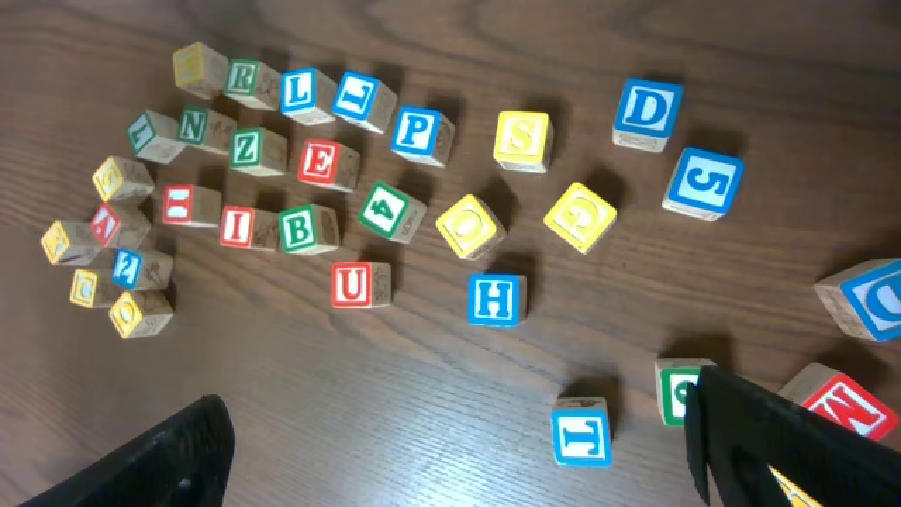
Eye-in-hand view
alignment offset from the gripper's centerline to the block @ x=652, y=99: 11.2 cm right, 4.3 cm up
distance from fingertips to the yellow cube @ x=580, y=217: 18.9 cm
